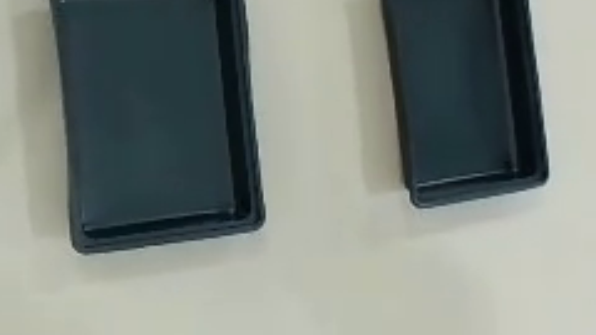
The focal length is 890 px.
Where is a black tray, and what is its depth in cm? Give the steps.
Position in the image: (152, 60)
Edges: (66, 113), (249, 96)
Size in the image = sqrt((249 - 66)^2 + (113 - 96)^2) = 184 px
Physical size ≈ 13.0 cm
Distance from the camera = focal length * physical size / size in the image = 890 * 13.0 / 184 = 62.9 cm
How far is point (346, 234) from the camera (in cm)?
68.4
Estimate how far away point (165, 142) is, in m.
0.64
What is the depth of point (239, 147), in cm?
63.9
